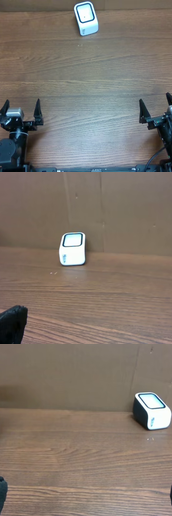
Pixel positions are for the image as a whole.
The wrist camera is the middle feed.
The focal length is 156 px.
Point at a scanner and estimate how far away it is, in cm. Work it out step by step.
Location: (73, 248)
Endpoints: (59, 249), (85, 249)
Size in the image = 85 - 59 = 26 px
True size ~ 9.2 cm
Depth = focal length * true size / size in the image = 156 * 9.2 / 26 = 55.2 cm
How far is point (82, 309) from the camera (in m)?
0.36
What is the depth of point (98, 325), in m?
0.31
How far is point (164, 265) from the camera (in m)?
0.53
